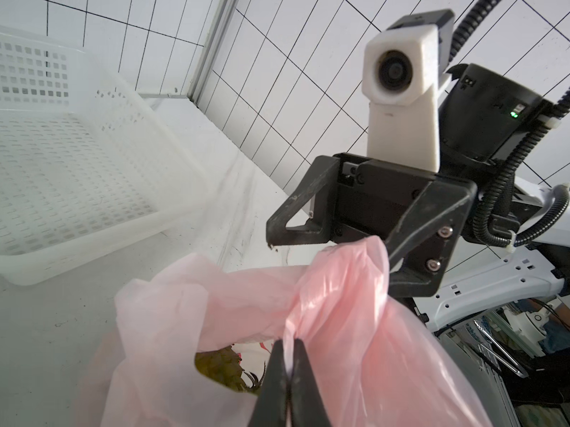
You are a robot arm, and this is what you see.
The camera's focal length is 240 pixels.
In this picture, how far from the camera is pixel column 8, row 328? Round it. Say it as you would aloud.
Twenty-three centimetres
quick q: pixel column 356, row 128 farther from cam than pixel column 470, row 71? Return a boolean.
True
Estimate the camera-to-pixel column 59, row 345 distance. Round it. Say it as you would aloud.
Twenty-four centimetres
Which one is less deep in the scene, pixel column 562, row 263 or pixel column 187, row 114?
Pixel column 562, row 263
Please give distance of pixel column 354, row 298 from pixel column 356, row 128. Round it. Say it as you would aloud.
Sixty centimetres
